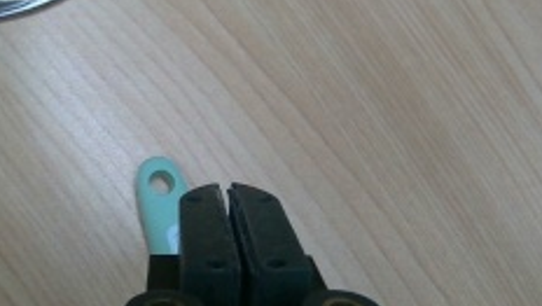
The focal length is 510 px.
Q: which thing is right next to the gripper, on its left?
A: the mint-green handle is just left of the gripper.
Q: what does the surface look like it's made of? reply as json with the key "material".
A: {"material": "wood or wood-look laminate"}
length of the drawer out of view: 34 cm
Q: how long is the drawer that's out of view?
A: the drawer is 34 cm long.
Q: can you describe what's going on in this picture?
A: a black two-fingered gripper reaches in from the bottom over a light surface with wood grain. a mint-green handle with a hole in its end sticks out beside it. part of a shiny, curved metallic edge shows in the top left corner.
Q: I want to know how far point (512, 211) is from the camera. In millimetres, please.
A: 198 mm.
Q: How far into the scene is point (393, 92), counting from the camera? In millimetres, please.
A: 196 mm.
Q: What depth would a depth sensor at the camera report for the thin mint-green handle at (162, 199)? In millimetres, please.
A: 155 mm.
